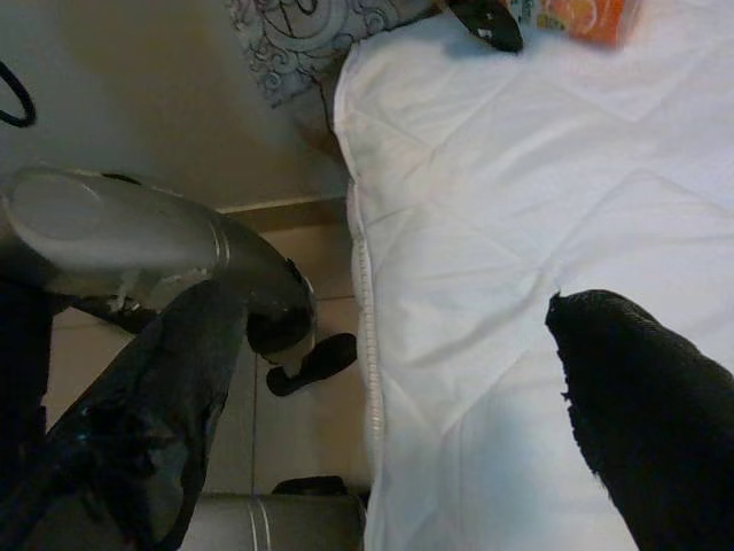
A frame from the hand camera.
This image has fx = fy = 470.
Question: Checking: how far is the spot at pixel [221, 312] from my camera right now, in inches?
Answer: It's about 4 inches away.

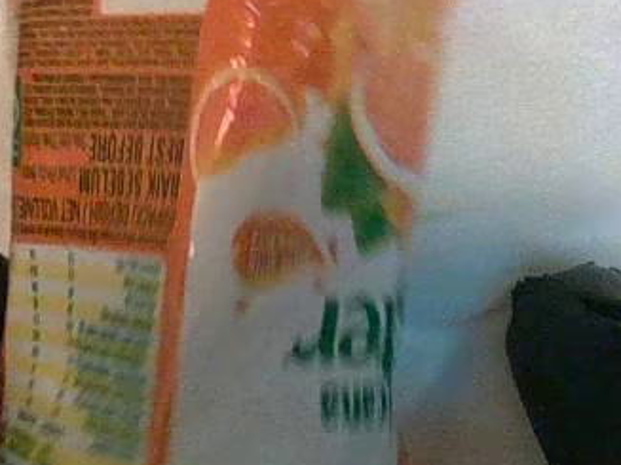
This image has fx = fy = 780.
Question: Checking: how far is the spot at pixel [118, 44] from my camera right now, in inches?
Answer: It's about 3 inches away.

